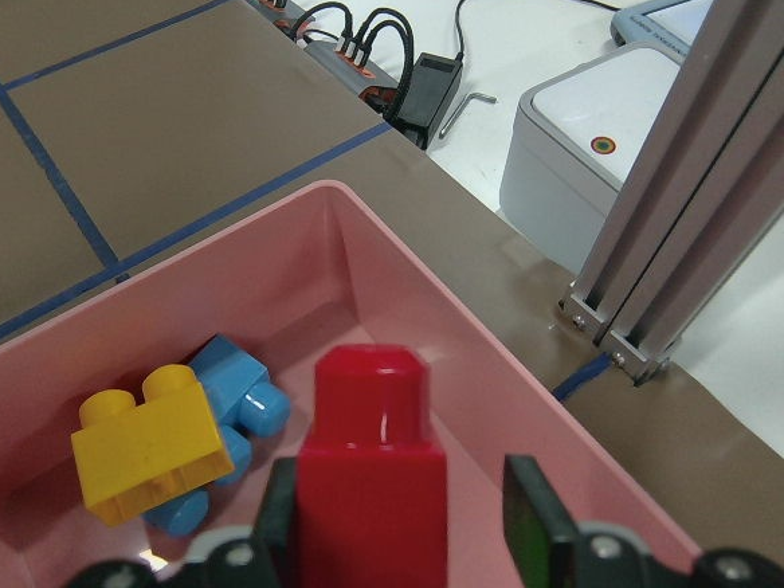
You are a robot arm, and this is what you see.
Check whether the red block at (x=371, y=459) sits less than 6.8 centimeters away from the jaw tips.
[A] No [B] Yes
B
